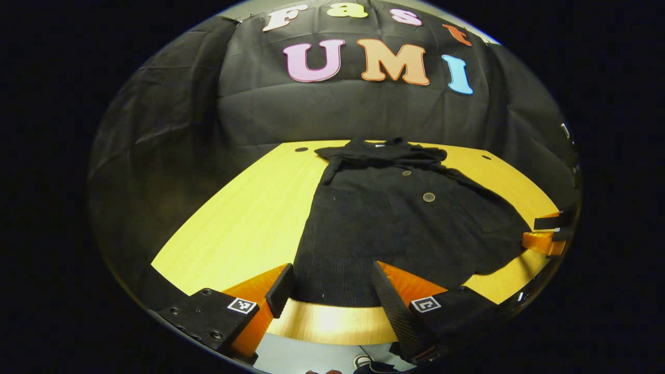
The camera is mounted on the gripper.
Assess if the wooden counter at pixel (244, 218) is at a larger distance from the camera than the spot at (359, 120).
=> No.
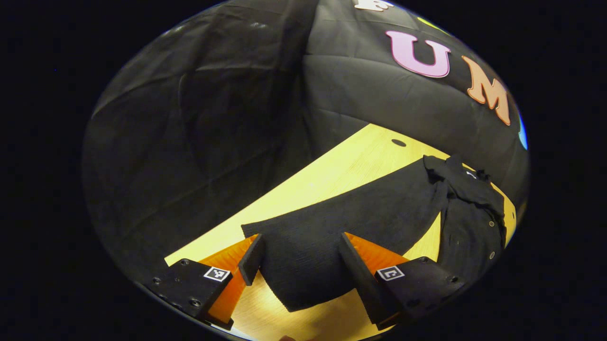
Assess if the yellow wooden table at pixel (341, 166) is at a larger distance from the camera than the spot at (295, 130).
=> No.
